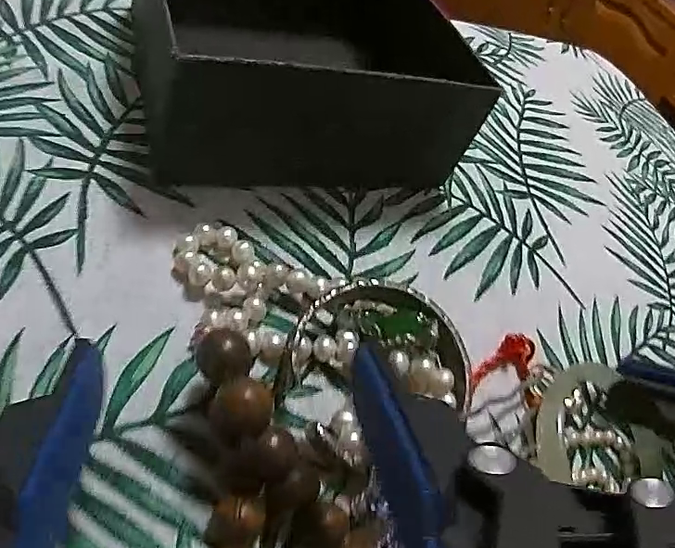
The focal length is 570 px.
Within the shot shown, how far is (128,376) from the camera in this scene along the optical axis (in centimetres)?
15.1

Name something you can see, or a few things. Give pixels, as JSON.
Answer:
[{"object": "brown wooden bead bracelet", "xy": [286, 514]}, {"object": "silver bangle", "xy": [379, 328]}, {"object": "open black box", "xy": [296, 59]}]

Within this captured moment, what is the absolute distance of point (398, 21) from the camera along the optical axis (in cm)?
26.2

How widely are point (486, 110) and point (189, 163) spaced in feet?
0.379

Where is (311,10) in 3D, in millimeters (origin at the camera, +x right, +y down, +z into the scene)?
(-10, -137, 277)

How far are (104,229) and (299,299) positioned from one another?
2.69 inches

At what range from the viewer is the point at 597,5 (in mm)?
1251

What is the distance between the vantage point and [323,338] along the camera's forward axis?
17.3 cm

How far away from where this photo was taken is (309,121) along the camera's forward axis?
0.189 metres

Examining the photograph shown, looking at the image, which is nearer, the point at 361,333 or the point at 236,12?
the point at 361,333

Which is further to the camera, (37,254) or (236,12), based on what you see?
(236,12)

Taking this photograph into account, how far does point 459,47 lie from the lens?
226mm

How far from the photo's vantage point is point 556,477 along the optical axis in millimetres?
166

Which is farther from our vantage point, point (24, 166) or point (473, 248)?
point (473, 248)

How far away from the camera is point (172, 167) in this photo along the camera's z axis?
7.39 inches

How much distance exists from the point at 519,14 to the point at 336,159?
1531 mm

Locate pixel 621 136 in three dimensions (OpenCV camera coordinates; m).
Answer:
(0.206, -0.089, 0.362)

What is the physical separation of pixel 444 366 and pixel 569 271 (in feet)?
0.362
